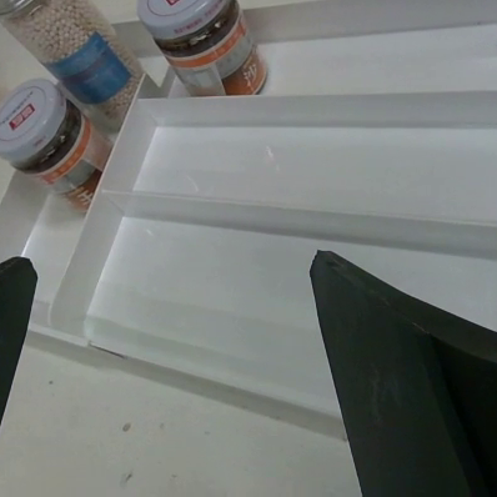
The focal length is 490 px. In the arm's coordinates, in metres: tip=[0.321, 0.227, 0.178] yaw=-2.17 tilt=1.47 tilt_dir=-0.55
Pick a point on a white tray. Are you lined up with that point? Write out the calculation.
White tray: at (417, 177)
Where the gripper would land, going straight down: (307, 379)
Offset right in the picture ≈ 0.082 m
Offset up in the picture ≈ 0.105 m
Picture right, in the arm's axes = (cos(yaw), sin(yaw)) = (cos(-2.17), sin(-2.17)) = (-0.564, -0.826)
Picture up, in the arm's axes = (-sin(yaw), cos(yaw)) = (0.826, -0.564)
Move = offset right × picture right + offset up × picture up = 0.082 × (-0.564, -0.826) + 0.105 × (0.826, -0.564) = (0.040, -0.127) m
Target = tip + move = (0.321, 0.227) + (0.040, -0.127) = (0.361, 0.100) m
Distance to move = √(0.040² + (-0.127)²) = 0.133 m
Lined up (within 0.02 m)? 0.133 ≥ 0.02, so no
